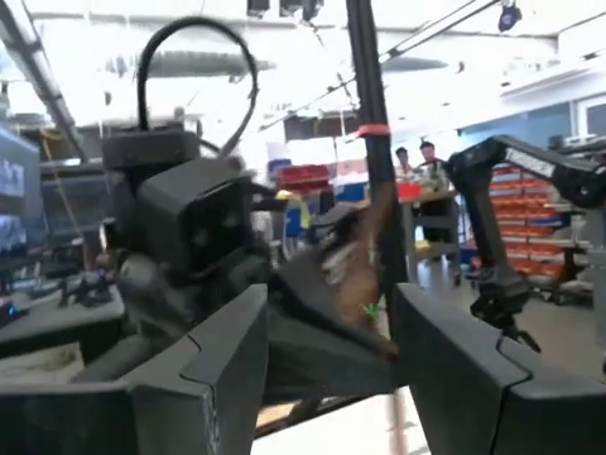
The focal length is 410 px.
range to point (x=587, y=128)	471.6 centimeters
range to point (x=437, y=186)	409.4 centimeters
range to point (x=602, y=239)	217.2 centimeters
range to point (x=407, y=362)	9.7 centimeters
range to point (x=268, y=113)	488.3 centimeters
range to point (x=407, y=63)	493.7 centimeters
